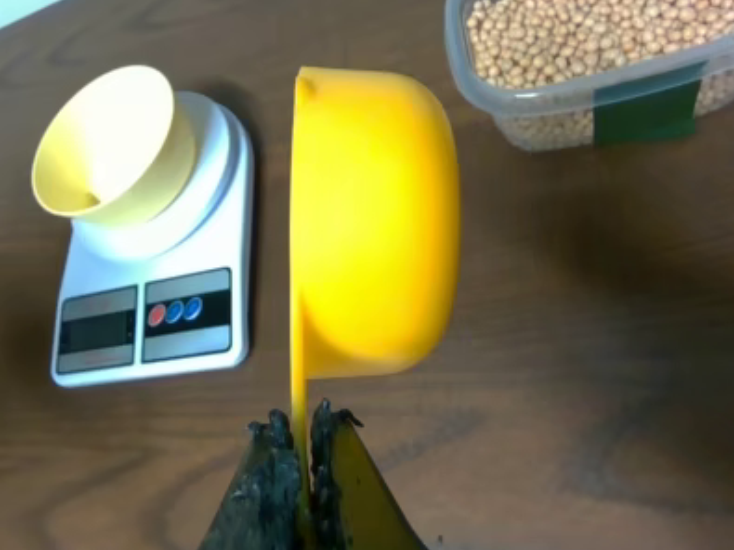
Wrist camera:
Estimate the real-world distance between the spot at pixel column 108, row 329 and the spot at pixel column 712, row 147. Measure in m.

0.374 m

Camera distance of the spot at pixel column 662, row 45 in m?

0.314 m

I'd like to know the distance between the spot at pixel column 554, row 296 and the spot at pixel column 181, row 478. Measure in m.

0.235 m

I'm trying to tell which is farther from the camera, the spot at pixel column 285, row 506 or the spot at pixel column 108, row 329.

The spot at pixel column 108, row 329

